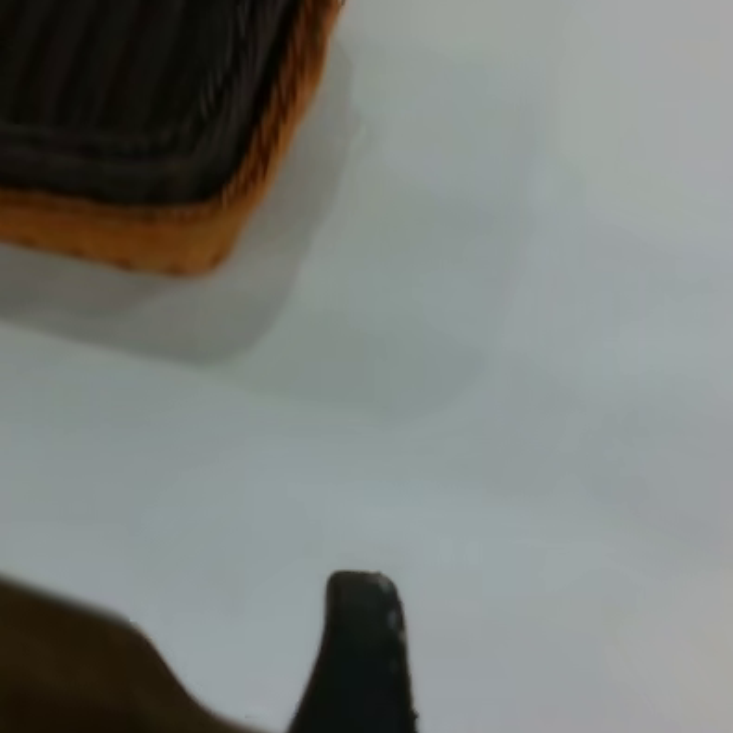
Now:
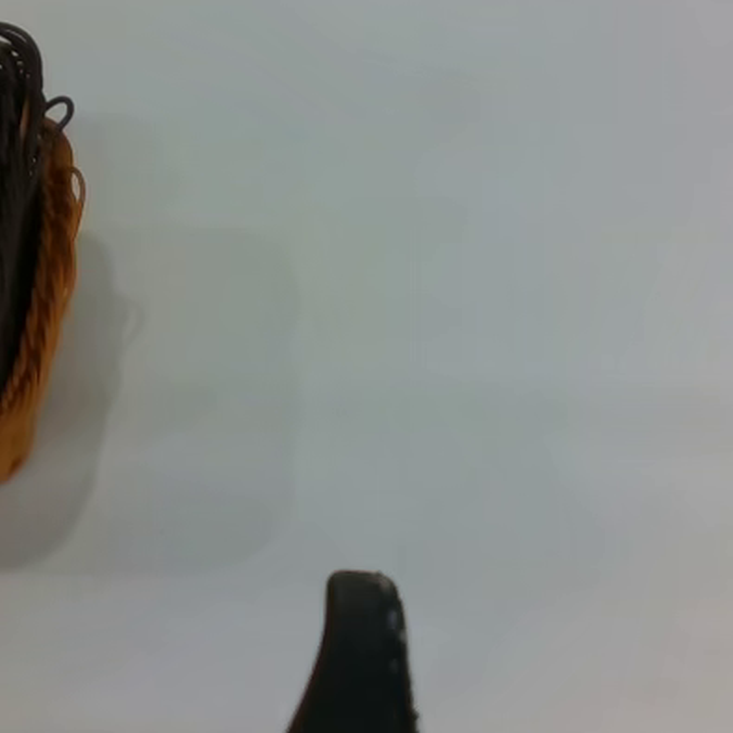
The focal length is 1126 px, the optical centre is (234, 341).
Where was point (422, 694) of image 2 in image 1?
on the gripper
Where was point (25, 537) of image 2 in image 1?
[213, 332]
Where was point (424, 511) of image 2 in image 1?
[626, 405]
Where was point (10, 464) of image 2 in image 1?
[211, 259]
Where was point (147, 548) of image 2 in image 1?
[330, 373]
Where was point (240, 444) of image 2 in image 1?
[447, 291]
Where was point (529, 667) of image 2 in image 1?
[698, 588]
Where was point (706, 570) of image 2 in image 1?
out of view
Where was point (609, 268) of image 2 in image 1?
out of view
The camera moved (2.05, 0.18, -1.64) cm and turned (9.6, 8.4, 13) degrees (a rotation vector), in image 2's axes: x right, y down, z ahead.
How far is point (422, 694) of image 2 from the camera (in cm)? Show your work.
Match in image 1: it moves with the camera, so can't triangulate
Estimated depth ≈ 9.8 cm
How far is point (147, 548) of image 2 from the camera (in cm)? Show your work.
Match in image 1: (330, 373)
Lens distortion: small
With the camera's turn undone = (330, 373) rotated by (-9.6, -8.4, -13) degrees = (192, 559)
Shift in x = 192 - 147 = 45 px
Pixels from centre = 192 - 234 = -42 px
Depth = (focal length · move right - pixels from centre · move ahead) / shift = (1126 · 2.05 - (-42) · (-1.64)) / 45 = (2308.3 - 68.88) / 45 = 2239.42 / 45 = 49.8 cm
